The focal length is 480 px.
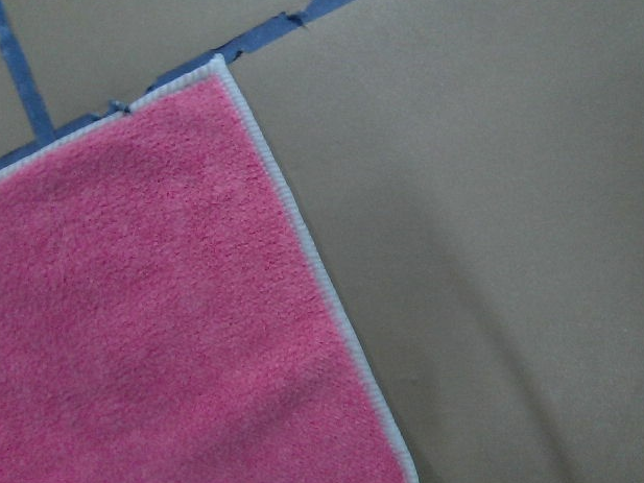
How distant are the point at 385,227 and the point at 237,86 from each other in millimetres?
95

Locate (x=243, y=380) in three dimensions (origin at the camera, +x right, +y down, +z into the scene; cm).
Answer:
(-3.4, 6.0, 21.0)

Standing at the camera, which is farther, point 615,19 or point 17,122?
point 17,122

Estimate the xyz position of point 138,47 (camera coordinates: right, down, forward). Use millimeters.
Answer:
(-88, -93, 231)

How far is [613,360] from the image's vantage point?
0.198 metres

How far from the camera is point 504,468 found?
0.655 feet

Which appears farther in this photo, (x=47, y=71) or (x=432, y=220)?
(x=47, y=71)

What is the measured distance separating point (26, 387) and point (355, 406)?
0.149 m

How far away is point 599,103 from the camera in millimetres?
207

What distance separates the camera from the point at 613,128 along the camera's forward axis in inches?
8.09

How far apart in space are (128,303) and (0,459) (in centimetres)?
9.3

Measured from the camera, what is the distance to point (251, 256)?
8.47 inches

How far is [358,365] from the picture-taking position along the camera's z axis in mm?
207

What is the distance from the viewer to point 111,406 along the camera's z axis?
0.216 m

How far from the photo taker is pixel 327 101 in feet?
0.719

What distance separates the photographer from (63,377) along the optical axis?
0.219 m

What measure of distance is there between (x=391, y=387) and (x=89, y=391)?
13.5cm

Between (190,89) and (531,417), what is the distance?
20.8cm

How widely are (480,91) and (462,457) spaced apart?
0.518ft

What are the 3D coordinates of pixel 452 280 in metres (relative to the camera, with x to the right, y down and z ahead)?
(0.056, 0.017, 0.208)
